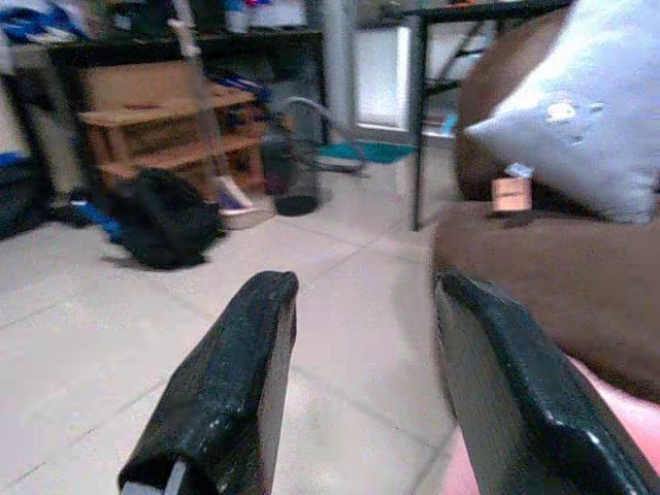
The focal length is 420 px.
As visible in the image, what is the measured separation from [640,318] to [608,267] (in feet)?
0.271

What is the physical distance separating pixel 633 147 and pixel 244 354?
2.196 ft

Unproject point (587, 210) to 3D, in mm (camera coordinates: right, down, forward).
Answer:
(370, -57, 614)

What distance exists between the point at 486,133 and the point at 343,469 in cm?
60.1

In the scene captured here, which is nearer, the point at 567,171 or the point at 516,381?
the point at 516,381

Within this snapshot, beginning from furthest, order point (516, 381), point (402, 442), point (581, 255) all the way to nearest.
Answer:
point (402, 442), point (581, 255), point (516, 381)

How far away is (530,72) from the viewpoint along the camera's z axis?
0.701 m

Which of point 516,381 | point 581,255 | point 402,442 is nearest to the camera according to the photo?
point 516,381

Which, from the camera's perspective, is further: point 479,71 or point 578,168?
point 479,71

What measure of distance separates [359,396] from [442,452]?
193 mm

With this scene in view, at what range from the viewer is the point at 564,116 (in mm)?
569

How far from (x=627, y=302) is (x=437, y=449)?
0.443 m

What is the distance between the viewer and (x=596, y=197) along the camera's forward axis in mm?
583

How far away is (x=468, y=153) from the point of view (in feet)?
2.449

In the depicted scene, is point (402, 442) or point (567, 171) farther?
point (402, 442)

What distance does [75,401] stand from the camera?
0.892 metres

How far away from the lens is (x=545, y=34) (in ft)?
2.477

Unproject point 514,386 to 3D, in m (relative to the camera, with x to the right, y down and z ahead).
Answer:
(0.027, 0.021, 0.063)

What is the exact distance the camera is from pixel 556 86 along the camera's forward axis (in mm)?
589

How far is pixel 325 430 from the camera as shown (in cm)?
80.0

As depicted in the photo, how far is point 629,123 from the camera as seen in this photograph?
566 mm

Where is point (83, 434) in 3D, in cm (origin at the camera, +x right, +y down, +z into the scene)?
(-49.4, 36.2, 82.1)

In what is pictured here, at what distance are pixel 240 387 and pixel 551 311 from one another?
506 mm
